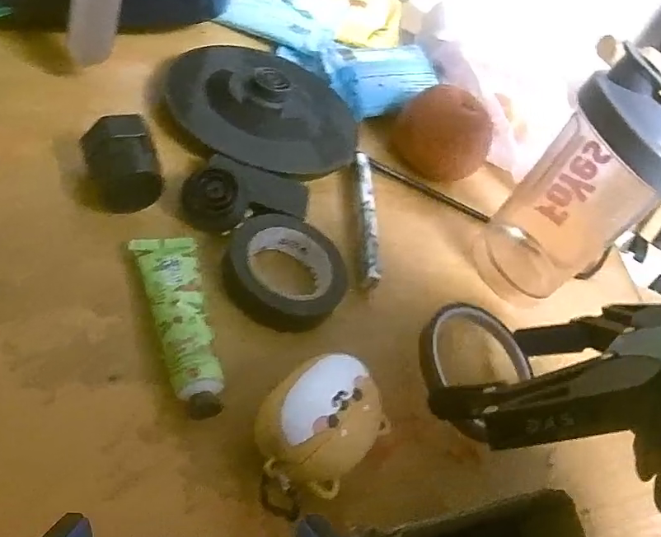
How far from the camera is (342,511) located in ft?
0.97

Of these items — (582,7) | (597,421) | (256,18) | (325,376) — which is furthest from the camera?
(582,7)

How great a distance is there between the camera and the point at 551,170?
393 millimetres

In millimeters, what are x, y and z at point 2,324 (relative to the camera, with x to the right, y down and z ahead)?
(-164, 24, 276)

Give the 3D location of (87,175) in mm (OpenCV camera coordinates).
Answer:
(-147, -62, 357)

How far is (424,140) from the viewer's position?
477 mm

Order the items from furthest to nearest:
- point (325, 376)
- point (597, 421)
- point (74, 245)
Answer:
point (74, 245) → point (325, 376) → point (597, 421)

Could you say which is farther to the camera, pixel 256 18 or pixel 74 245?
pixel 256 18

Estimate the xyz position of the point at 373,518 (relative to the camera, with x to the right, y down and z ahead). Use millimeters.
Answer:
(26, 128, 300)

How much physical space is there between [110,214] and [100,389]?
116 mm

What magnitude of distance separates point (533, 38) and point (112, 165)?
37.5 cm

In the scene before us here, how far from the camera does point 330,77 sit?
50.5cm

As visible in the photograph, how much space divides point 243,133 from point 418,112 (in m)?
0.15

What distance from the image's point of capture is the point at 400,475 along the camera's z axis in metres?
0.32

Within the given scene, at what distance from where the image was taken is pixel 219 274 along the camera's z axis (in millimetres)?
351

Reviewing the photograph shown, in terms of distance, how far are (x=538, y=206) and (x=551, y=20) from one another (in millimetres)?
284

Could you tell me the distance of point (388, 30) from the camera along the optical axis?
564 mm

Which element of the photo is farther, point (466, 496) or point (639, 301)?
point (639, 301)

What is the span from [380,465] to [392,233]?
6.97 inches

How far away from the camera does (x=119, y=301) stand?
0.31 meters

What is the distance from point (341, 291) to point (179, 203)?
0.11 m

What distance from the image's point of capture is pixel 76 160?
361mm
